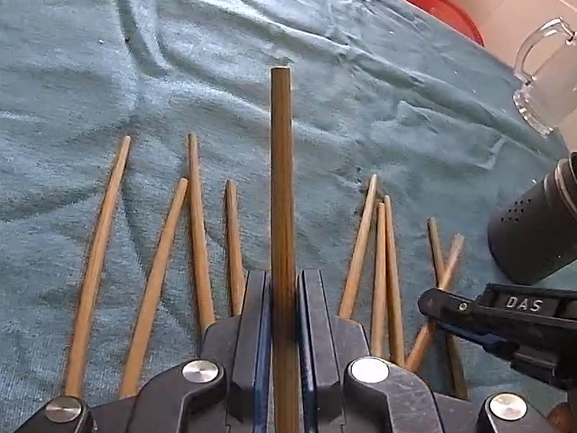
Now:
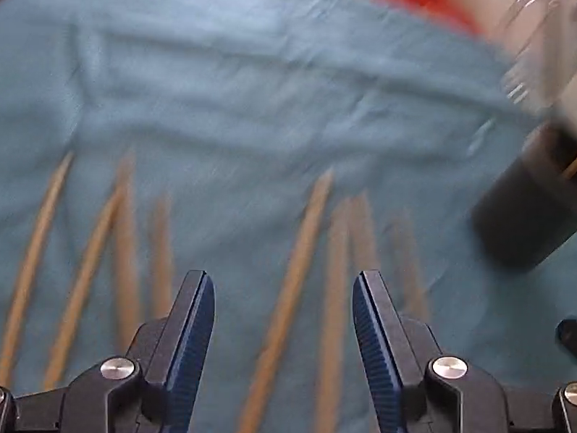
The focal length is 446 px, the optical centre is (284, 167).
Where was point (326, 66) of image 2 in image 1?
[369, 64]
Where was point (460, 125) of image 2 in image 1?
[481, 139]
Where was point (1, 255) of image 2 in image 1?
[62, 237]
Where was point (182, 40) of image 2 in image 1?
[235, 18]
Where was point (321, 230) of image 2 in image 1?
[371, 231]
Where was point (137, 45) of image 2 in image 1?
[192, 16]
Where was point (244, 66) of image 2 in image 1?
[295, 55]
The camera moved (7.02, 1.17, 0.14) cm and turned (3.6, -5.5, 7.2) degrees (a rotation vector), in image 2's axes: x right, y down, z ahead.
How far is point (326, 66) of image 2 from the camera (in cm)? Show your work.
Same point in image 1: (369, 64)
Lens distortion: small
Corrected for the turn = (369, 64) rotated by (-3.6, 5.5, -7.2) degrees = (401, 79)
Shift in x = 401 - 326 = 75 px
Pixels from centre = 401 - 284 = 117 px
Depth = (focal length * move right - pixels from centre * move ahead) / shift = (446 * 7.02 - 117 * 0.14) / 75 = (3130.92 - 16.38) / 75 = 3114.54 / 75 = 41.5 cm
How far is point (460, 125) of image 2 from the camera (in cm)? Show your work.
Same point in image 1: (481, 139)
Lens distortion: too large to triangulate
Estimated depth: about 42.4 cm
